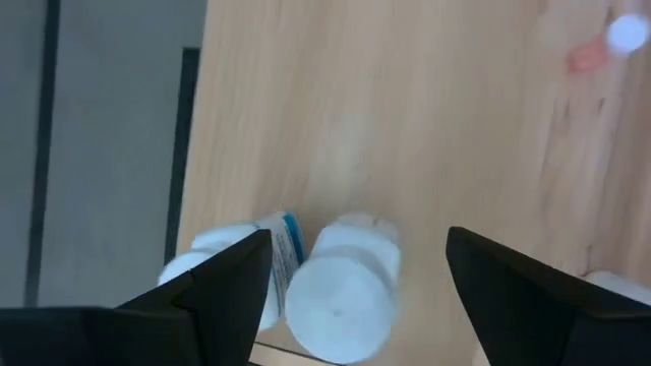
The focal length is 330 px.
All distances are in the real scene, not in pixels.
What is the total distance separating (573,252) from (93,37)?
1659 millimetres

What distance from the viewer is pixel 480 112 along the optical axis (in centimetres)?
31.6

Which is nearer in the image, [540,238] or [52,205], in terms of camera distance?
[540,238]

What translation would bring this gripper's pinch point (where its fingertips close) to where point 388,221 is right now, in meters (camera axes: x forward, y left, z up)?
(0.082, -0.025, -0.001)

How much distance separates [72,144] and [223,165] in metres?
1.50

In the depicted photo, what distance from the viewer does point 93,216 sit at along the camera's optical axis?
1.33 meters

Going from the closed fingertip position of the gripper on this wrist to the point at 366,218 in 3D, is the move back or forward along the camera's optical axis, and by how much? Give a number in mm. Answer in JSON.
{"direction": "forward", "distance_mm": 84}

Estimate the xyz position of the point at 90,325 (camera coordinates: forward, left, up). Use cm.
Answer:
(3.7, 2.7, -1.6)

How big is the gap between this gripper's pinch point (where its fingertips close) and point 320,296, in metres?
0.02

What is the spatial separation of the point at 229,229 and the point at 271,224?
0.02m

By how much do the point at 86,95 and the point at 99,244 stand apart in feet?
1.99

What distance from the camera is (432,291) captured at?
0.19m

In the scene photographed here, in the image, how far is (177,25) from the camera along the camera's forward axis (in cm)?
121.8

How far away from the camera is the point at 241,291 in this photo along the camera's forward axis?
7.9cm

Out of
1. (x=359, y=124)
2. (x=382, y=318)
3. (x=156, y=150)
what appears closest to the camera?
(x=382, y=318)

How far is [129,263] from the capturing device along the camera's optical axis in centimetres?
130.4

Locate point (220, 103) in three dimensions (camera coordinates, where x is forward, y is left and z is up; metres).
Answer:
(0.207, 0.068, 0.053)

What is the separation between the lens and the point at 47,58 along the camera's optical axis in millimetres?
1339

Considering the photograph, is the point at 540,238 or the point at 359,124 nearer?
the point at 359,124

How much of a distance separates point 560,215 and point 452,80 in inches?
6.41

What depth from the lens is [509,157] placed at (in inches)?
12.30

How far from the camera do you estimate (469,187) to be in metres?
0.32

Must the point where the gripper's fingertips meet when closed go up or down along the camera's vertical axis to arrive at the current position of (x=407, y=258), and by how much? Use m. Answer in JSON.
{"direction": "down", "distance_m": 0.022}

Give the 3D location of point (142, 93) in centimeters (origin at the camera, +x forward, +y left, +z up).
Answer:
(125.9, 71.4, 36.2)

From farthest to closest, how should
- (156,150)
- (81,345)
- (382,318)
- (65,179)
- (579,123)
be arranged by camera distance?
(65,179), (156,150), (579,123), (382,318), (81,345)
